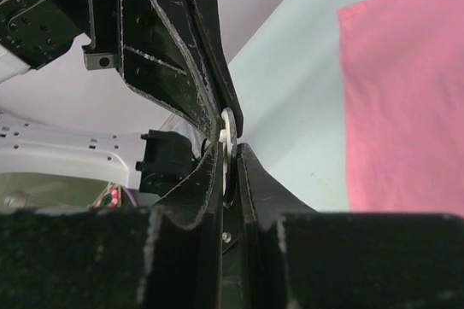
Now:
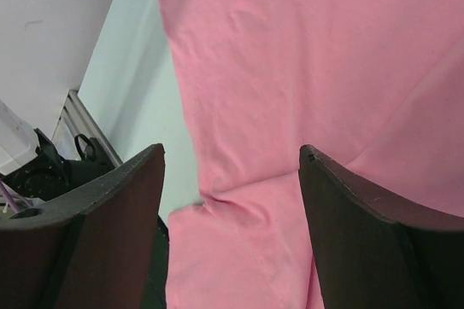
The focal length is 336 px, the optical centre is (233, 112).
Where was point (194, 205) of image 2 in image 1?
hidden
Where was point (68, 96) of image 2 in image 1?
hidden
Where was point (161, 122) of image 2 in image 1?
[311, 165]
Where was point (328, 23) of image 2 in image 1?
out of view
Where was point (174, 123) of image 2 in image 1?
[329, 174]
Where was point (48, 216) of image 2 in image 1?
on the gripper
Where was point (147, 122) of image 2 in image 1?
[291, 156]
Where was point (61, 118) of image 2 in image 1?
hidden
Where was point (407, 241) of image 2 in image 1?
on the gripper
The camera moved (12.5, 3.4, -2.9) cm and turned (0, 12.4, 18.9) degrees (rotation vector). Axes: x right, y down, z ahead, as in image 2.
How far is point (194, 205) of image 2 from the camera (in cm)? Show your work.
Match in image 1: hidden, so can't triangulate
Depth by eye ≈ 39.2 cm
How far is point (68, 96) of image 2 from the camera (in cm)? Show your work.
Match in image 1: hidden, so can't triangulate
Depth by eye ≈ 76.6 cm
